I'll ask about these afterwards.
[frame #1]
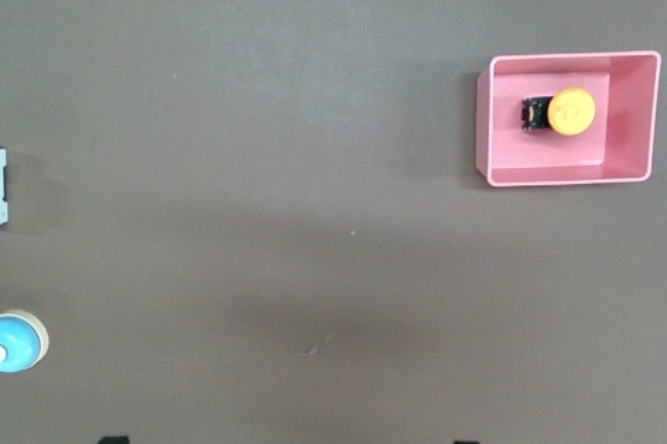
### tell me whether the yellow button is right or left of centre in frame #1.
Right.

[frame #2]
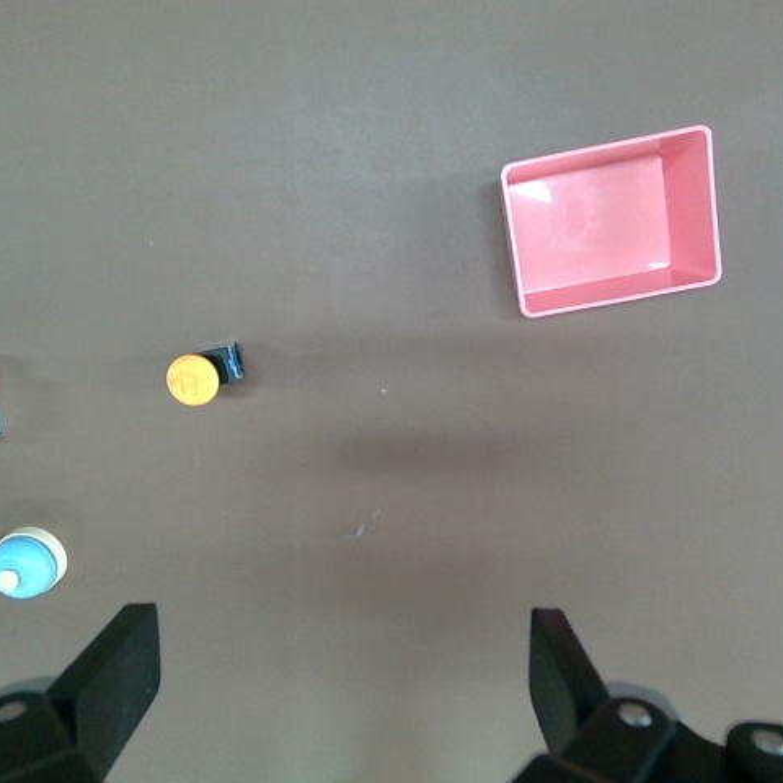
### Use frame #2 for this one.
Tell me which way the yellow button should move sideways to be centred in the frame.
Right.

